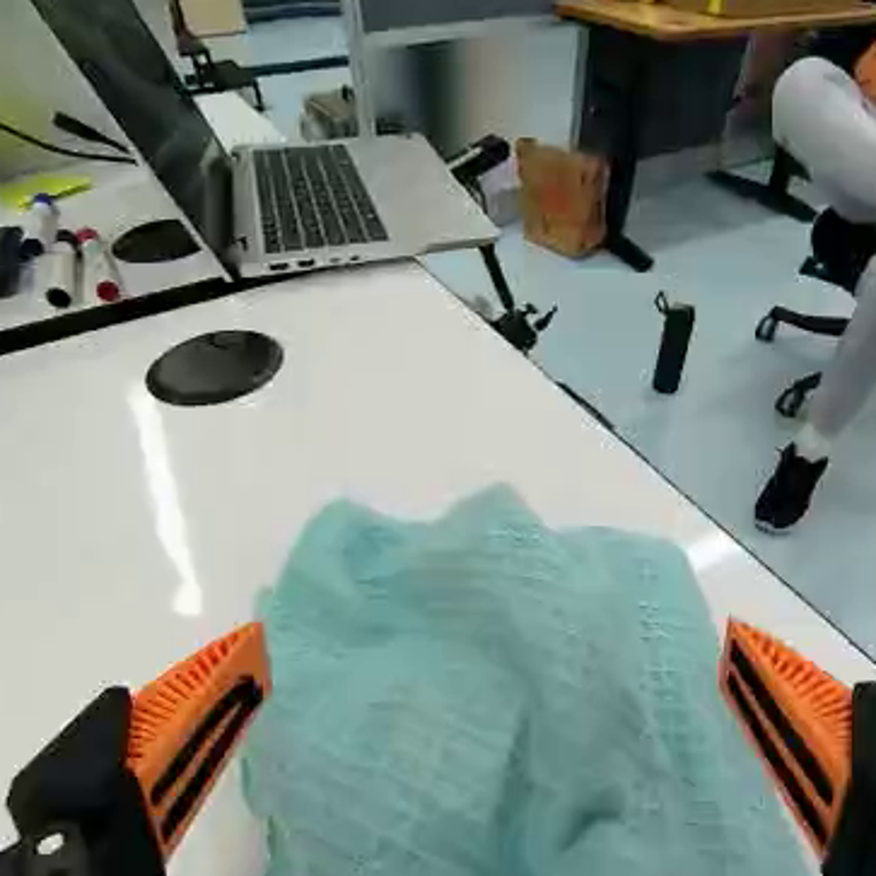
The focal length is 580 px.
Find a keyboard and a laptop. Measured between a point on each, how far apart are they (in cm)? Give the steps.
Keyboard: at (312, 196), depth: about 55.9 cm
Laptop: at (365, 199), depth: about 55.6 cm
Gap across the image: about 5.2 cm
Depth gap = 55.9 - 55.6 = 0.3 cm
Distance = sqrt(gap across the image^2 + depth gap^2) = sqrt(5.2^2 + 0.3^2) = 5.2 cm
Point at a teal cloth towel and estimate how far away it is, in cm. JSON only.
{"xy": [539, 862], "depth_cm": 16.7}
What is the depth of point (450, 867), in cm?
16.3
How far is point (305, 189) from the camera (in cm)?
57.1
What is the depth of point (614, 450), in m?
0.338
